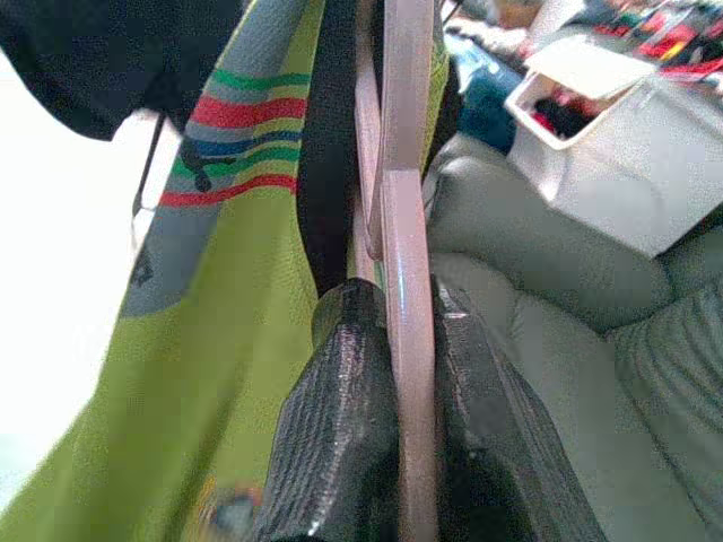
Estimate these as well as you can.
Depth to point (660, 404), please.
[a] 47.0 cm
[b] 189.3 cm
[c] 119.0 cm
[d] 74.8 cm
-> d
How much distance separates the camera from point (597, 280)?
[a] 43.0 cm
[b] 88.0 cm
[c] 21.0 cm
[d] 10.3 cm
-> b
Along the viewing direction, how far away is point (35, 35)?
[a] 30.6 cm
[b] 122.4 cm
[c] 48.6 cm
[d] 77.1 cm
-> c
At what distance from the camera does point (693, 120) appear?
[a] 360.8 cm
[b] 78.7 cm
[c] 168.5 cm
-> b
